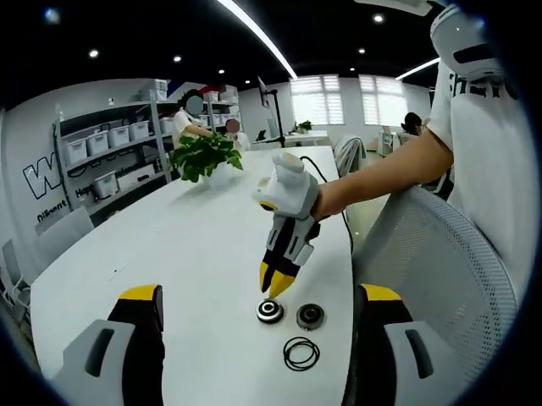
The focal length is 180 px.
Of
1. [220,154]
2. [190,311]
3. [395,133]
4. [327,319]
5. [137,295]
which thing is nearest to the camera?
[137,295]

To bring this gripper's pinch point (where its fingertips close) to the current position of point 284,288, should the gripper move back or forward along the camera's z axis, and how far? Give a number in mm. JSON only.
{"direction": "forward", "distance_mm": 123}

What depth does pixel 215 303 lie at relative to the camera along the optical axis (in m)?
0.28

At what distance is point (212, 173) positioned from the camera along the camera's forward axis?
0.85 metres

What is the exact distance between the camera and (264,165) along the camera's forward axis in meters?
1.21

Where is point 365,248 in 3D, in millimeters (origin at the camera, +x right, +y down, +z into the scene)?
(201, 86, 317)

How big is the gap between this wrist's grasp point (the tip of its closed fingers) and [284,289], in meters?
0.14

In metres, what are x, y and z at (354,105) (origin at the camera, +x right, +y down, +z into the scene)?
(2.799, -3.194, 4.528)

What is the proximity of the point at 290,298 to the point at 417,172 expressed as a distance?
0.30m

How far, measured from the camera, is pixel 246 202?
0.67 metres

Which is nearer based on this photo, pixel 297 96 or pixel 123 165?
pixel 123 165

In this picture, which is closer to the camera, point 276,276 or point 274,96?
point 276,276

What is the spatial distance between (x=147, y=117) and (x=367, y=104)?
5.88 meters

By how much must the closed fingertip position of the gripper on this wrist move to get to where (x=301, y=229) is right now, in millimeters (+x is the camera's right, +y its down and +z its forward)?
(45, -26, 122)

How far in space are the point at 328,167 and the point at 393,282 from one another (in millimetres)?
828

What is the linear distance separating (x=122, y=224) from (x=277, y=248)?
0.81 m

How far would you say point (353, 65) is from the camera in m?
3.49

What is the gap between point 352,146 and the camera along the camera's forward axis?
0.99 metres

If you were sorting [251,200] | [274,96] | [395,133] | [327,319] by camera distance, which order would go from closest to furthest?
[327,319] < [251,200] < [274,96] < [395,133]

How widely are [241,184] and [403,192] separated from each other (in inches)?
29.14

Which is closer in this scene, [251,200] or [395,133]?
[251,200]

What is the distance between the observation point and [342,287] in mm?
275

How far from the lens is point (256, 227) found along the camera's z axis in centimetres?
50.6

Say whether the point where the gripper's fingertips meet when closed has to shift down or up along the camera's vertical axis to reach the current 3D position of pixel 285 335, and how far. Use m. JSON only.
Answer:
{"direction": "down", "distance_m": 0.131}

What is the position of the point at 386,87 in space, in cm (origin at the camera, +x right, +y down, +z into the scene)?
(388.0, -381.7, 382.4)

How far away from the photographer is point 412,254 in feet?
0.63

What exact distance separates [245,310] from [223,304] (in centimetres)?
4.2
